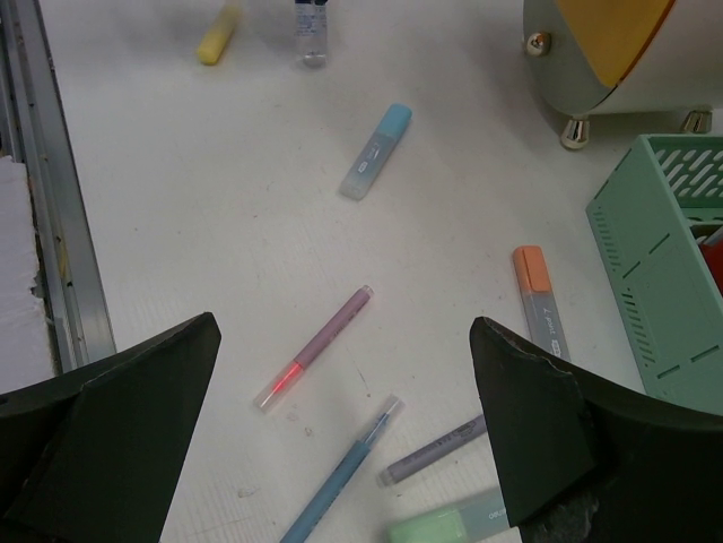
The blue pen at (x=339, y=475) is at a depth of 28.0 cm.
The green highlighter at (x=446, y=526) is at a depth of 26.0 cm.
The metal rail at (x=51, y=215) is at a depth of 40.0 cm.
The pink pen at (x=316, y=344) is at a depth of 32.4 cm.
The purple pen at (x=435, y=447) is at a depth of 29.0 cm.
